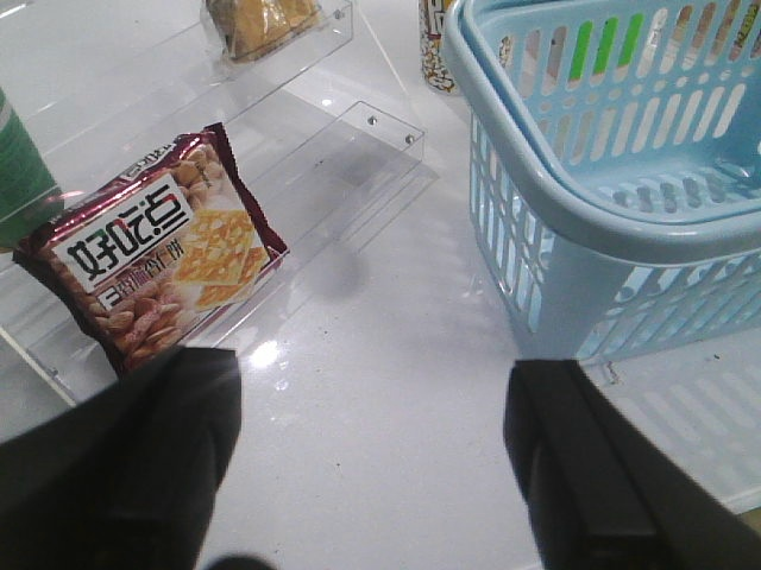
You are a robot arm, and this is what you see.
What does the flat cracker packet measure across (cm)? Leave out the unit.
13.6
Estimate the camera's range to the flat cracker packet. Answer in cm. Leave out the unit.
36.7
